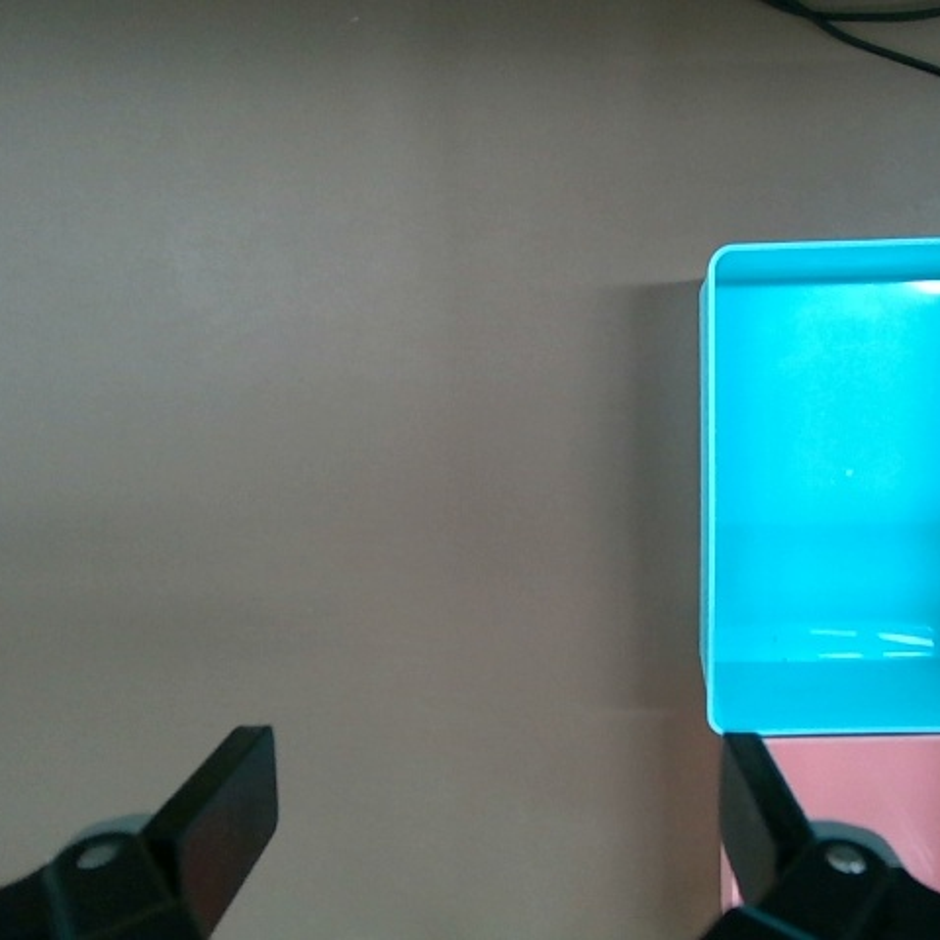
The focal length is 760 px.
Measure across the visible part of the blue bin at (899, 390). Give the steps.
True size ≈ 31.7 cm
Opposite edges: (904, 241), (904, 731)
Apparent size = 731 − 241 = 490 px
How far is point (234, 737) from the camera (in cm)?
14.3
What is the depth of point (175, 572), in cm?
61.0
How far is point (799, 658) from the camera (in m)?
0.596
